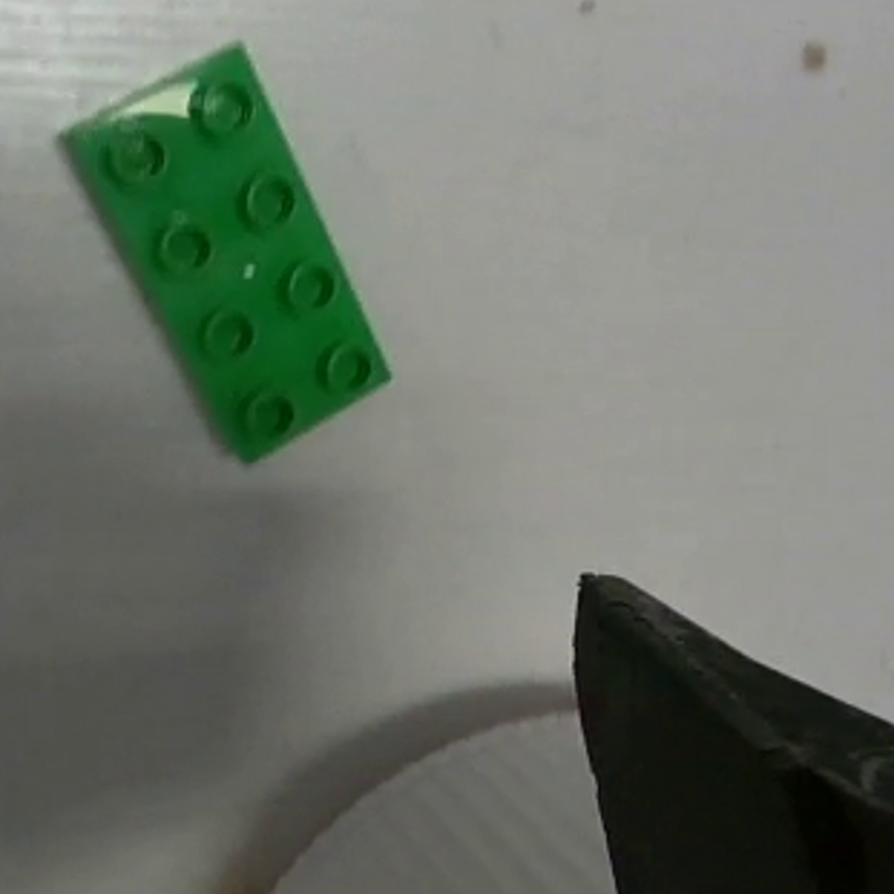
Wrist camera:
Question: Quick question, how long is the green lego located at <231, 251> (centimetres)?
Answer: Roughly 6.3 cm

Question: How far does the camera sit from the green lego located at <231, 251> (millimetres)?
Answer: Roughly 186 mm

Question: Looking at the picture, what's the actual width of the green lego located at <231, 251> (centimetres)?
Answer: Roughly 3.3 cm

